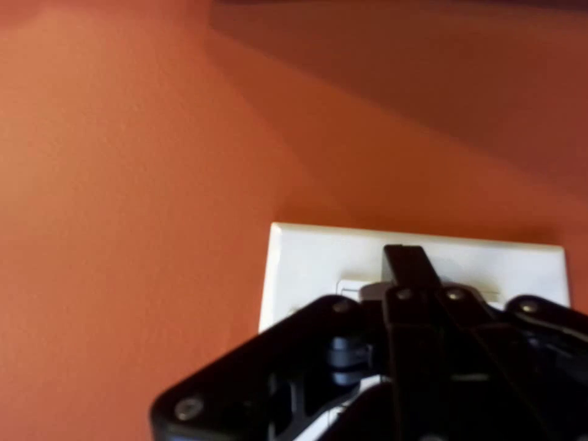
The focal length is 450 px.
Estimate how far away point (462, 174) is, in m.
0.200
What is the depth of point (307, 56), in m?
0.216
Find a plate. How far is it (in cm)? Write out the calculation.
Location: (306, 251)
Edges: (264, 277), (563, 252)
Apparent size = √((563 − 264)² + (277 − 252)²) = 300 px
Physical size ≈ 12.4 cm
Depth = focal length × physical size ÷ apparent size = 450 × 12.4 ÷ 300 = 18.6 cm
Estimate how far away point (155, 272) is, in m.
0.181
